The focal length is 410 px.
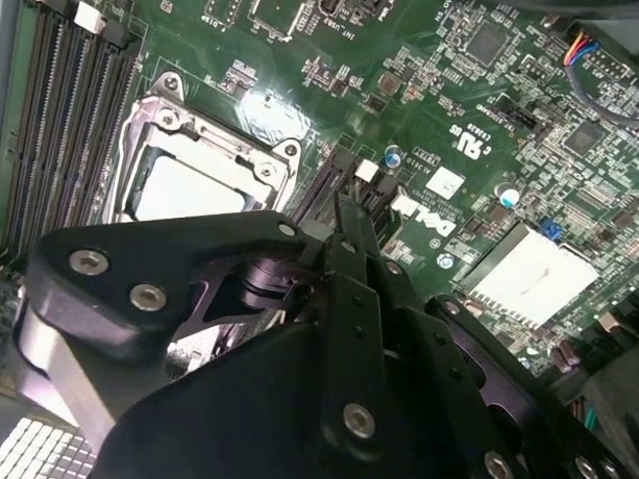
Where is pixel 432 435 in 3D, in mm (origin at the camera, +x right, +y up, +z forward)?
(21, -36, 75)

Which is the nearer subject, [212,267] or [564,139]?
[212,267]

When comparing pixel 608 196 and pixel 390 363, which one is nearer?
pixel 390 363

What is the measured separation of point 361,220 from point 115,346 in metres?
0.10

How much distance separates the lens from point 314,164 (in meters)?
0.18

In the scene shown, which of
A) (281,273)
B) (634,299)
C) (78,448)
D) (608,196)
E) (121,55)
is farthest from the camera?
(78,448)

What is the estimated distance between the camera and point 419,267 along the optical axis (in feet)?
0.68

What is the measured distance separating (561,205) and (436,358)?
13.5 cm

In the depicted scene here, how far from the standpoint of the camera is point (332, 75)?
16.4 cm

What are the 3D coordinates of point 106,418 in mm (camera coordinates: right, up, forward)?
(-33, -27, 62)

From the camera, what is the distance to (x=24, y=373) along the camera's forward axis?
0.08 m

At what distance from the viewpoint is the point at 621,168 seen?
0.18 m

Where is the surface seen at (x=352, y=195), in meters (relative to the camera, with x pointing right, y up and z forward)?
(0.014, 0.019, 0.177)

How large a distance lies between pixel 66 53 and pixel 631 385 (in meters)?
0.28

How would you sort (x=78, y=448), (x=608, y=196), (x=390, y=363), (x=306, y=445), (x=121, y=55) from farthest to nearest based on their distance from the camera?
(x=78, y=448) > (x=608, y=196) > (x=121, y=55) > (x=390, y=363) > (x=306, y=445)

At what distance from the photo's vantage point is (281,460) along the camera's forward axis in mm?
60

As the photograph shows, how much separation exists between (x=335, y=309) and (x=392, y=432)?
0.03 m

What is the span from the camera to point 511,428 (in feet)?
0.33

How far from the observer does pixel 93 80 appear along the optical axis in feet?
0.55

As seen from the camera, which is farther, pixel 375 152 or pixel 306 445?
pixel 375 152

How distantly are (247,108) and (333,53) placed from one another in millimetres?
41

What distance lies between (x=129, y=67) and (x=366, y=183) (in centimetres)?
10.7

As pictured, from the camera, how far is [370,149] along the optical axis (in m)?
0.18
